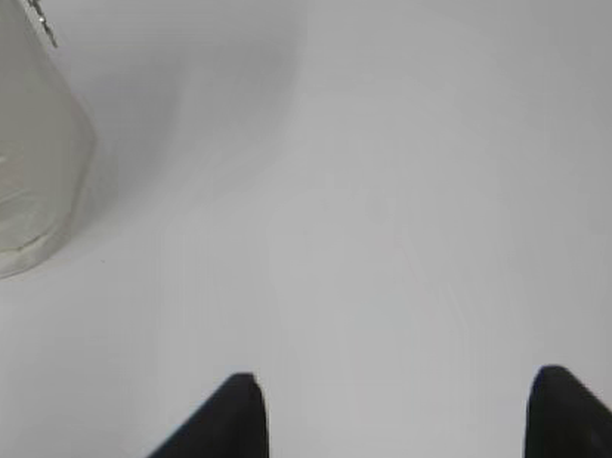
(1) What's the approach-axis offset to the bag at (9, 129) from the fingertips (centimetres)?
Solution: Around 30.0 centimetres.
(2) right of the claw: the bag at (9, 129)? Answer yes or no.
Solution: No.
